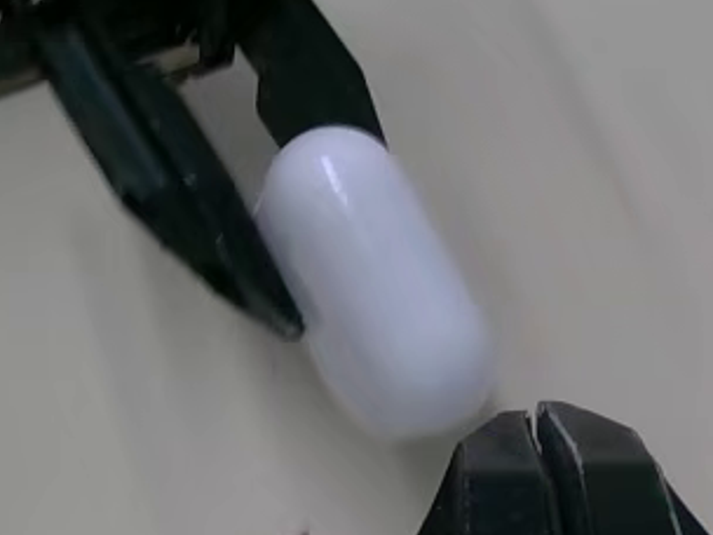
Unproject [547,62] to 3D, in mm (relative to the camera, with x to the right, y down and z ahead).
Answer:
(59, -63, 282)

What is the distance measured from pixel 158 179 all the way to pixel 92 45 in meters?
0.028

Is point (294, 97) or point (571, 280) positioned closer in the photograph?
point (294, 97)

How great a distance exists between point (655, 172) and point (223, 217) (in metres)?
0.160

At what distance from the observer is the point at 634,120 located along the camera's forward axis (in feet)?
0.896

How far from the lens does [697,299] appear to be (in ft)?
0.807

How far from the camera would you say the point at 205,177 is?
0.488 feet

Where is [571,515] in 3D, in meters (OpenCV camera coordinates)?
(0.017, 0.019, 0.069)

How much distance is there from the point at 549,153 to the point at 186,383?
12.1 centimetres

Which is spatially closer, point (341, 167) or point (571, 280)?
point (341, 167)

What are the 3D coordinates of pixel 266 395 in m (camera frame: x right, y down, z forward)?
(-0.022, 0.032, 0.232)

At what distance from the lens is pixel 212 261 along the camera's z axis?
0.484 ft

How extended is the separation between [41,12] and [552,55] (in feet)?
0.550

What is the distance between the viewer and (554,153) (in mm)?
267

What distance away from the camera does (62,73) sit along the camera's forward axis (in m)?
0.158

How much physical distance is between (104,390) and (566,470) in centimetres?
17.8

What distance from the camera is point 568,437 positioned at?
3.10 inches

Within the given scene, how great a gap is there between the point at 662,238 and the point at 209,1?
14.2cm

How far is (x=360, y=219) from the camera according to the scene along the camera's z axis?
151 mm

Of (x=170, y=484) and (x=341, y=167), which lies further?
(x=170, y=484)

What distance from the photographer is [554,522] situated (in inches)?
2.70
